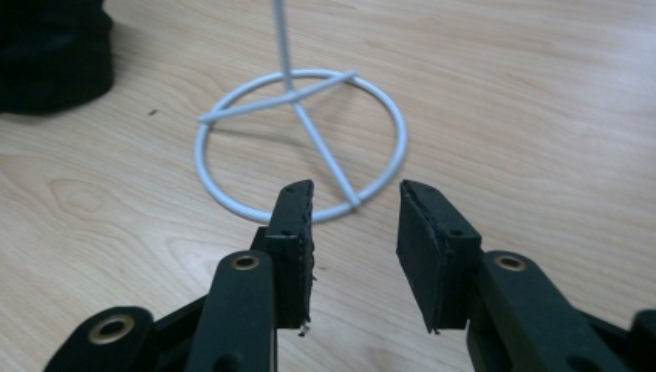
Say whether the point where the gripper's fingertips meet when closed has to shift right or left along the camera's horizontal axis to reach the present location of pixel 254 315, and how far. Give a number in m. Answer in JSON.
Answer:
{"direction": "left", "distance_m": 0.021}

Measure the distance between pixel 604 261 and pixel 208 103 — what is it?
10.17 inches

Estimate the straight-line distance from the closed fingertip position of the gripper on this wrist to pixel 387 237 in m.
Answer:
0.070

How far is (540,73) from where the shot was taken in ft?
0.823

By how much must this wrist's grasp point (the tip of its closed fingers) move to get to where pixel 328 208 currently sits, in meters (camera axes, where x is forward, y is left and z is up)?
(0.072, 0.008, -0.006)

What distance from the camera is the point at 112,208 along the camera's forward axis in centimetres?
19.5

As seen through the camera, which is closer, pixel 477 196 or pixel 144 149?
pixel 477 196

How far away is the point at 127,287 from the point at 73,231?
0.054 meters

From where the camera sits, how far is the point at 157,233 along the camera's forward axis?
0.184 meters

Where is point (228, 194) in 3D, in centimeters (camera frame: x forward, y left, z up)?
(19.7, 5.8, -0.5)

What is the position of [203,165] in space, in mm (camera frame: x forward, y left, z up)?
(207, 76, 13)

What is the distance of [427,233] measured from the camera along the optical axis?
0.260 feet

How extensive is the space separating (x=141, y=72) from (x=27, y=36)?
0.238 feet

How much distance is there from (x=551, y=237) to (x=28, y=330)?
25.5cm

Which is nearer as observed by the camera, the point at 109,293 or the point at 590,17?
the point at 109,293

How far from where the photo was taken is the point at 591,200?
0.597ft

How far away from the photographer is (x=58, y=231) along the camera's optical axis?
18.7cm

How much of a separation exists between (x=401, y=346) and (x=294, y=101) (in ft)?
0.467

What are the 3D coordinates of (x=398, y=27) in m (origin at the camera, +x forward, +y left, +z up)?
(0.301, -0.064, 0.142)

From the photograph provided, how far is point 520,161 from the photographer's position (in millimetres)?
201

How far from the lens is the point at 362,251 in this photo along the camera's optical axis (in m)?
0.171

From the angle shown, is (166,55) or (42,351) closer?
(42,351)

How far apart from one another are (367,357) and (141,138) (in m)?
0.198

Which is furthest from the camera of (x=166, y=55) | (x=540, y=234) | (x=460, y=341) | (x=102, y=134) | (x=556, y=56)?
(x=166, y=55)

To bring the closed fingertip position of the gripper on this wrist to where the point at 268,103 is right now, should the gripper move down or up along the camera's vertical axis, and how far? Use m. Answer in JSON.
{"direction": "up", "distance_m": 0.057}

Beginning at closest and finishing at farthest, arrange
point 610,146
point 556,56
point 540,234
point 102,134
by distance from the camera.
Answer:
1. point 540,234
2. point 610,146
3. point 102,134
4. point 556,56

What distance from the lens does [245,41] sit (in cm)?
30.0
